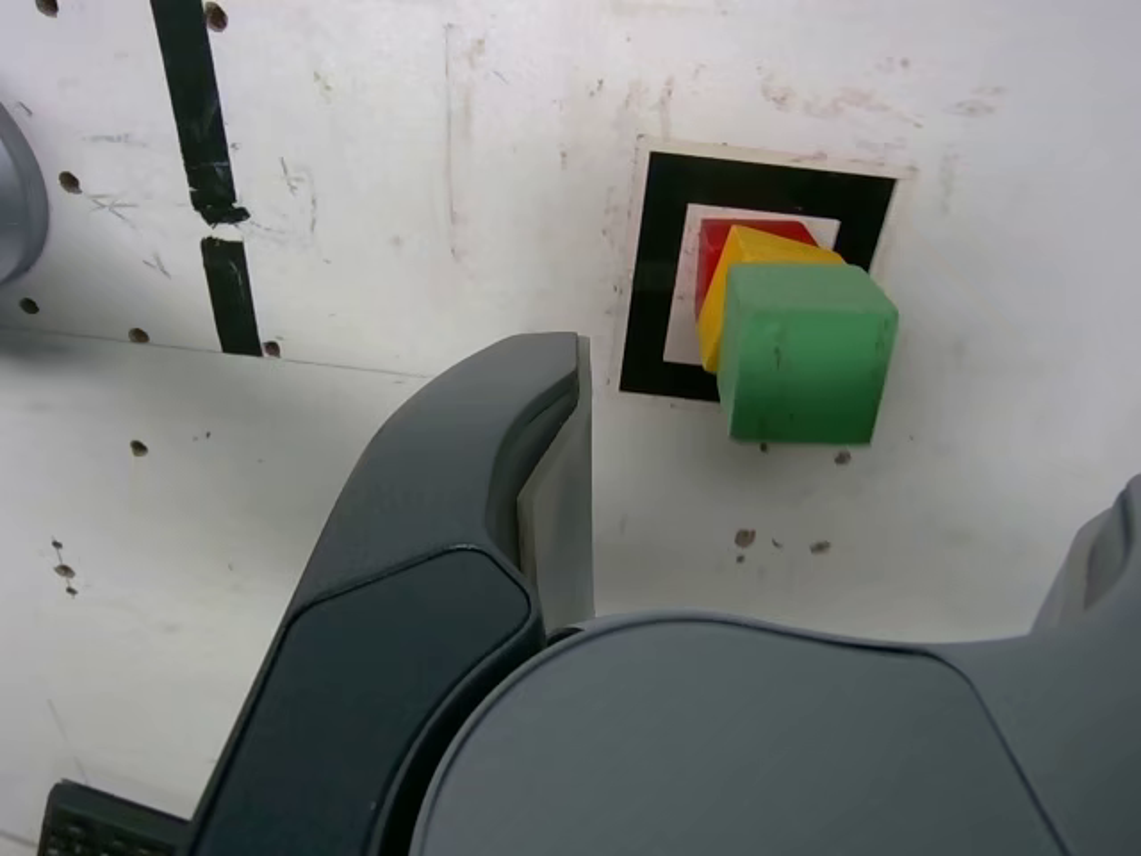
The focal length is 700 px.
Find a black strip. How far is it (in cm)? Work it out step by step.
Location: (223, 257)
Edges: (220, 239), (240, 353)
Size in pixels = √((240 − 220)² + (353 − 239)²) = 116 px
Actual size ≈ 5.4 cm
Distance = focal length × actual size / size in pixels = 700 × 5.4 / 116 = 32.6 cm
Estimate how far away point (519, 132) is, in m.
0.269
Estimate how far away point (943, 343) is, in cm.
29.5
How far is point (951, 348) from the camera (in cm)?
29.6
